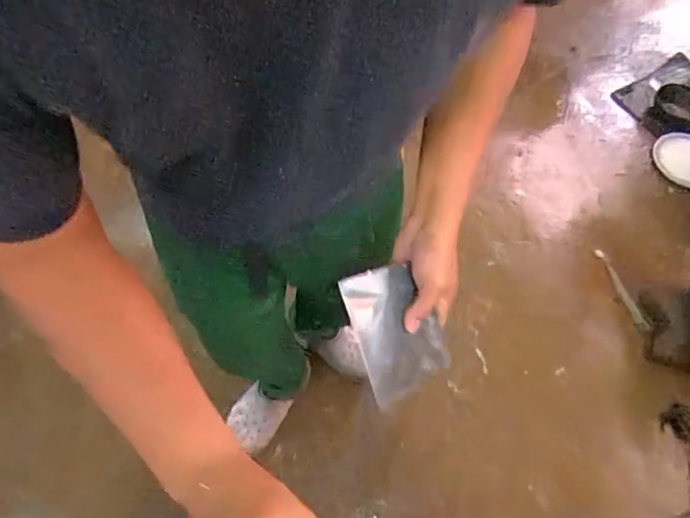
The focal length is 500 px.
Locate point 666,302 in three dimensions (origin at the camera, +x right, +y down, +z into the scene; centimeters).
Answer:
(101.8, 13.7, 158.3)

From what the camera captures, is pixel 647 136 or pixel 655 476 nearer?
pixel 655 476

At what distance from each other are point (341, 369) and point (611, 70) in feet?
5.97

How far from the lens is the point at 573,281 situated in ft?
5.58

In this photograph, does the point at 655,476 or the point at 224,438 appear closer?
the point at 224,438

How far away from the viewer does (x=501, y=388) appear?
1.53m

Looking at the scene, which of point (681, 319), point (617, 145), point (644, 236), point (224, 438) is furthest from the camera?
point (617, 145)

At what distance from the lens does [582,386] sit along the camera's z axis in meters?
1.55

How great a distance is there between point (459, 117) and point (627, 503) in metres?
1.32

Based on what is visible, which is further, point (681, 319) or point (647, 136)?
point (647, 136)

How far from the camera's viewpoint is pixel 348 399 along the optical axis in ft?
4.52

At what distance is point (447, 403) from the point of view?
1471mm

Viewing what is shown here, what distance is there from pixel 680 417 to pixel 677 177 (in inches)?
37.56

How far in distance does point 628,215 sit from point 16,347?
2.13 meters

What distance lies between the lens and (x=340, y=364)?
4.605 feet

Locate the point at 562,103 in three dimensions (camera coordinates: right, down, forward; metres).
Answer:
(0.896, -0.639, 2.059)

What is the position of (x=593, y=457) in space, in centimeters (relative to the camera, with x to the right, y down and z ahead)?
(71.0, 56.8, 142.8)

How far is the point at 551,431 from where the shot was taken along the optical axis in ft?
4.84

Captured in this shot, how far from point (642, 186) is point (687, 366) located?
31.70 inches

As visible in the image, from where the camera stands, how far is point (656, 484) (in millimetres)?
1379

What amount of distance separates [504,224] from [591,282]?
34.7 centimetres

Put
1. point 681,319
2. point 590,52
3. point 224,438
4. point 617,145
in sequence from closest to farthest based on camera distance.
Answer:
point 224,438, point 681,319, point 617,145, point 590,52

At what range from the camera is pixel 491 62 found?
20.05 inches
